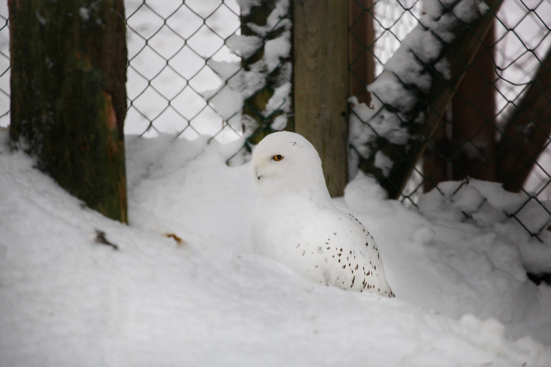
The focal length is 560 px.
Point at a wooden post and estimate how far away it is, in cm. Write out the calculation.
Location: (466, 126)
Edge pixels: (451, 179), (494, 27)
Span in pixels = √((494 - 451)² + (179 - 27)²) = 158 px
True span ≈ 46.0 cm
Distance from the camera = focal length · true span / span in pixels = 560 · 46.0 / 158 = 163.0 cm
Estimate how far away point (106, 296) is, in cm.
62.2
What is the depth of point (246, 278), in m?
0.70
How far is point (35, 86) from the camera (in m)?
0.73
